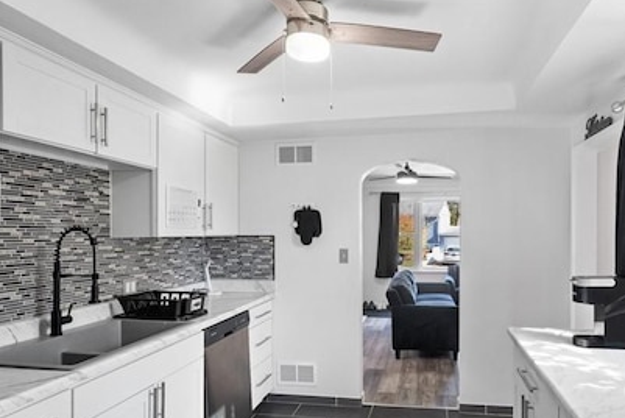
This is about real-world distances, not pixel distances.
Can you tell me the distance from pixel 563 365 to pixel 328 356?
8.07ft

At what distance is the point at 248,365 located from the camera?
137 inches

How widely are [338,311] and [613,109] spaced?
8.36 feet

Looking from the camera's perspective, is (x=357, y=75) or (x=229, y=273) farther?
(x=229, y=273)

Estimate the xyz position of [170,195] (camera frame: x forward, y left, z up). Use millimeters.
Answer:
(3176, 905, 77)

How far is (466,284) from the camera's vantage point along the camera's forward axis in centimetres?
358

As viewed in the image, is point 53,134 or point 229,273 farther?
point 229,273

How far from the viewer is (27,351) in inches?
91.5

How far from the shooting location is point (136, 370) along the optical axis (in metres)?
2.24

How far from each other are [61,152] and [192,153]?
955 millimetres

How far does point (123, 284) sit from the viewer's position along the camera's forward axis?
10.6 feet

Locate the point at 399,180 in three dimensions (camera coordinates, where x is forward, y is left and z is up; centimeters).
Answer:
(657, -129, 41)

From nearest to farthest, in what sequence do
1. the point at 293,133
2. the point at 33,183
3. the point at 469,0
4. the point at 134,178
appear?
the point at 469,0 → the point at 33,183 → the point at 134,178 → the point at 293,133

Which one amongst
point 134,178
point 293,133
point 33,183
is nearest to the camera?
point 33,183

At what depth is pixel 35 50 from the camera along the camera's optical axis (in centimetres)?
222

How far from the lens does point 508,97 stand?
3.06 metres

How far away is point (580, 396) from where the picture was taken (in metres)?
1.35

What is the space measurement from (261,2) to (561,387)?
2049 millimetres

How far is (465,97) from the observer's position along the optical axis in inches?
125

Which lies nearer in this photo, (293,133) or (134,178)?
(134,178)

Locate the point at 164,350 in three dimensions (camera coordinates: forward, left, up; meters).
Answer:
(2.47, 0.75, -0.74)

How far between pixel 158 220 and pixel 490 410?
2873 mm

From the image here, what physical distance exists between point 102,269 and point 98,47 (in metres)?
1.36
